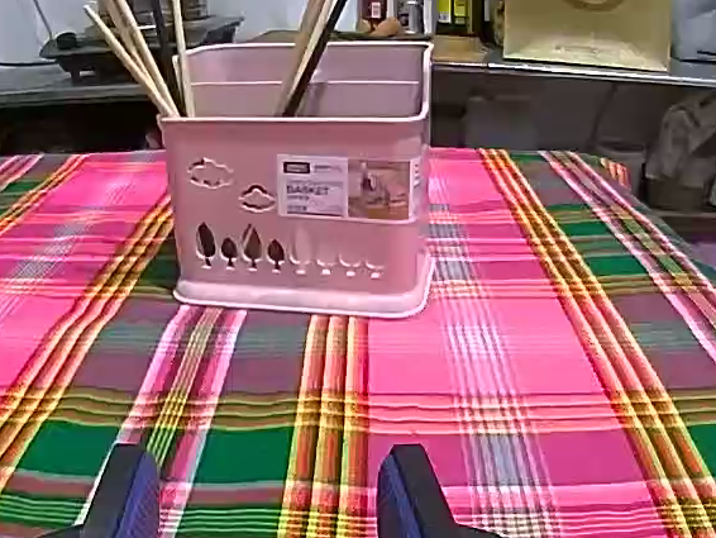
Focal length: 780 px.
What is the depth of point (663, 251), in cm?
47.5
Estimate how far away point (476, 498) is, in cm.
27.5
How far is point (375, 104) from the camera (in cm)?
42.5
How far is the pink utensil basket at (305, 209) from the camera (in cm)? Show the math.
Actual size ≈ 14.1 cm
Opposite edges: (168, 178), (425, 179)
Apparent size = √((425 − 168)² + (179 − 178)²) = 257 px
Distance = focal length × actual size / apparent size = 780 × 14.1 / 257 = 42.8 cm
